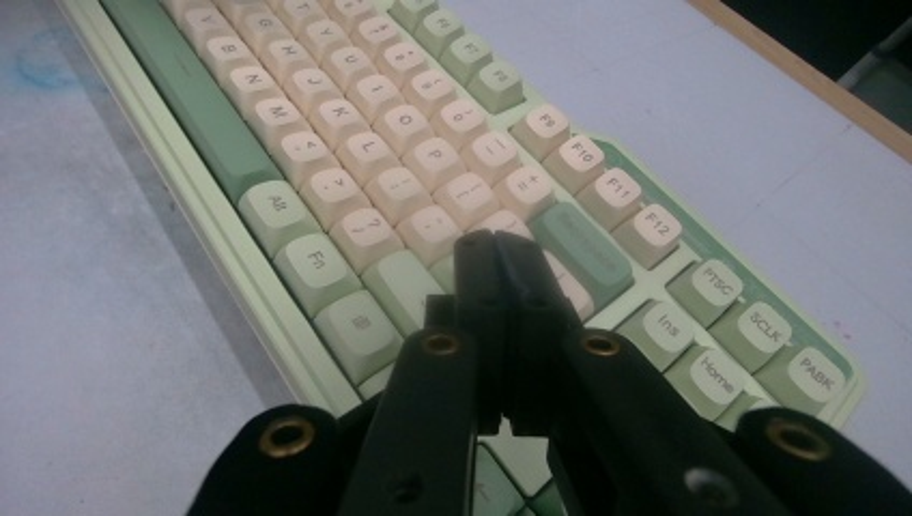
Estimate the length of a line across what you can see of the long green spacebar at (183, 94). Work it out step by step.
Real size ≈ 1.7 cm
Edges: (169, 104), (210, 77)
Size in pixels = sqrt((210 - 169)^2 + (104 - 77)^2) = 49 px
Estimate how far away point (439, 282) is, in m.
0.142
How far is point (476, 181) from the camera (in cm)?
16.2
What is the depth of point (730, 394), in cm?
13.4
